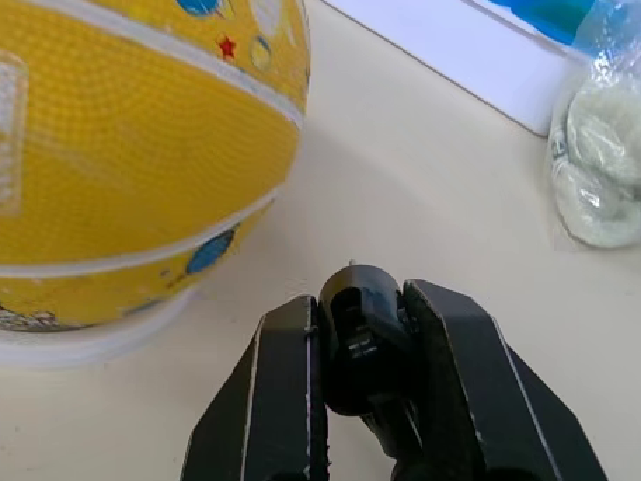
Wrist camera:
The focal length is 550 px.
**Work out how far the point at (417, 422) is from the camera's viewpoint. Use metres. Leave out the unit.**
0.086

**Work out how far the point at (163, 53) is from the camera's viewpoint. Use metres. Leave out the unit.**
0.101

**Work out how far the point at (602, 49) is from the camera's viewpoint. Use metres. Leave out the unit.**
0.351

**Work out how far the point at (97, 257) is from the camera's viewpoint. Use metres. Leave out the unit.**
0.116

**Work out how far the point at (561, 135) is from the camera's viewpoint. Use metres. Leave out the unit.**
0.358

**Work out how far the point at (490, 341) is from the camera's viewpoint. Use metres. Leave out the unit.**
0.074

